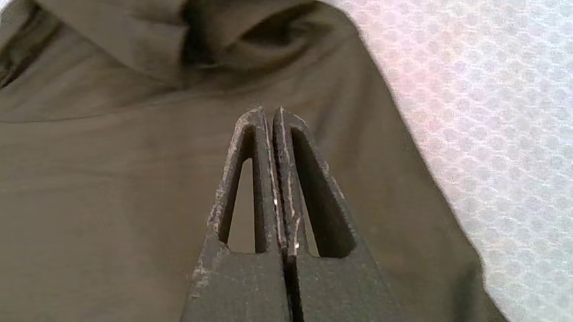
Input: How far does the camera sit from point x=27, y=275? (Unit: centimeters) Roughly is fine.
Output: Its depth is about 18 centimeters.
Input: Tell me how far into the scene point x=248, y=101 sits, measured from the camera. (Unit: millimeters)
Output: Depth: 186 millimeters.
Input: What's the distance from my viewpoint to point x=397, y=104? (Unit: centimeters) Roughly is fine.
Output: It's 21 centimeters away.
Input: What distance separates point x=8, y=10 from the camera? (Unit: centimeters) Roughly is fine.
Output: Maybe 17 centimeters.
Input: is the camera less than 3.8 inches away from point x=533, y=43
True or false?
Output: false
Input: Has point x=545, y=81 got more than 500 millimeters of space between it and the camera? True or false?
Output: false
